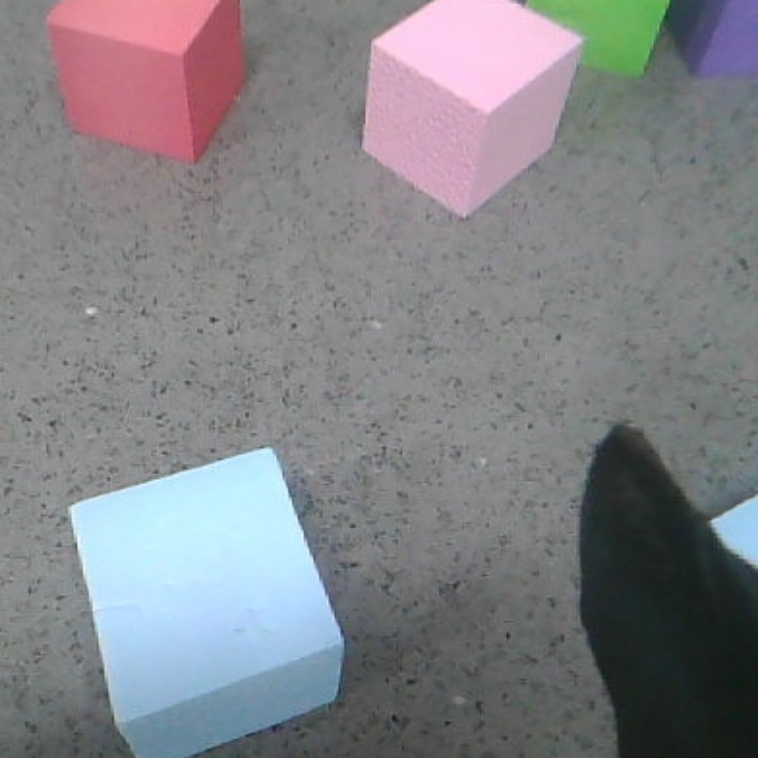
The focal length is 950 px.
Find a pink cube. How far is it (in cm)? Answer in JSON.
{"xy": [470, 78], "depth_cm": 36.7}
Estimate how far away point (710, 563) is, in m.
0.08
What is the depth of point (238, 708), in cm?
25.7
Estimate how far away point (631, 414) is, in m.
0.35
